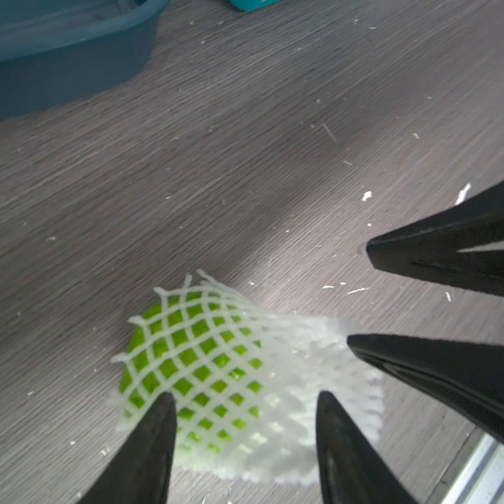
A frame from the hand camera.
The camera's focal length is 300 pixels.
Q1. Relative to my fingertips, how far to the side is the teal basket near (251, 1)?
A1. 0.8 cm to the right

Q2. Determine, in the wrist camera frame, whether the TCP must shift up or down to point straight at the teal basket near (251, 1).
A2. up

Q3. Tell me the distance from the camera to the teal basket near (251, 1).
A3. 20.7 cm

